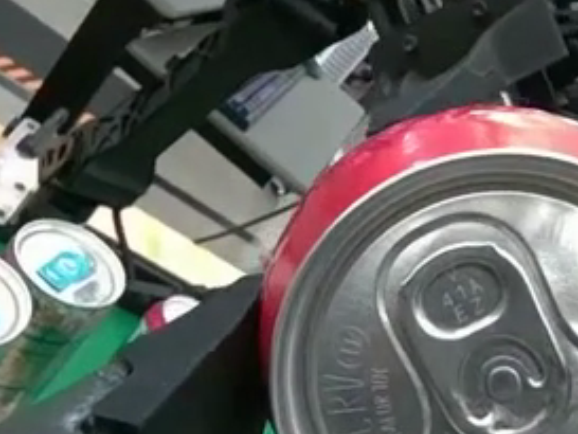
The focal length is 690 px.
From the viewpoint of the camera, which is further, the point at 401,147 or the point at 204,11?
the point at 204,11

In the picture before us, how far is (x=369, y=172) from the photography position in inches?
3.35

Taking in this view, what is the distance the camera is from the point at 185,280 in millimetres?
845

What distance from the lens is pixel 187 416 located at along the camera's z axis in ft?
0.243

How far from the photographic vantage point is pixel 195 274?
0.867 metres

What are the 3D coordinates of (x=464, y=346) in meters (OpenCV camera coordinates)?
(0.021, 0.015, 0.079)

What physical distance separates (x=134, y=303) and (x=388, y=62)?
60.9 cm

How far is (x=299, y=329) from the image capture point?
0.085 metres

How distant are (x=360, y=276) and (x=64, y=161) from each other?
26.15 inches

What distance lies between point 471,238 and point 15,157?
0.794 meters

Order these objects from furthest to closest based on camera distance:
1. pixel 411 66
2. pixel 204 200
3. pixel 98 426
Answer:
pixel 204 200 → pixel 411 66 → pixel 98 426

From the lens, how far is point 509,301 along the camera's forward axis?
0.255ft

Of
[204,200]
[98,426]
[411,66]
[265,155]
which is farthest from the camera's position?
[204,200]

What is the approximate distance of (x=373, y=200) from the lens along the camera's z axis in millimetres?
82

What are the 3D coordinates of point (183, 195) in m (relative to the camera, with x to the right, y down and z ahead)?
(-0.389, -0.083, 2.724)

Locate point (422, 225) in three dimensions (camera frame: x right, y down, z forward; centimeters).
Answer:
(1.6, 0.1, 8.1)

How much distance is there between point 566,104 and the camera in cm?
22.0

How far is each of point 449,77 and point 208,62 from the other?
0.410m

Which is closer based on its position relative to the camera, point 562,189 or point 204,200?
point 562,189

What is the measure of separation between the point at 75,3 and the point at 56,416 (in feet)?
11.317

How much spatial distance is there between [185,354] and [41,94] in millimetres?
1186

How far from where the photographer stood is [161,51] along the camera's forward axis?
113.9 centimetres

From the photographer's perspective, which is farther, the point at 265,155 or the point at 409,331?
the point at 265,155
